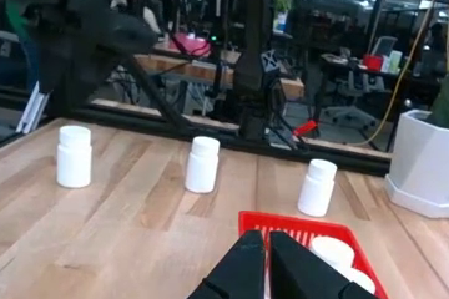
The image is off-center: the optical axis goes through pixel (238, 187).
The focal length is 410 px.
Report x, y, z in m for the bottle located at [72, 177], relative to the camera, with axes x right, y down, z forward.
(-0.202, -0.007, 0.502)
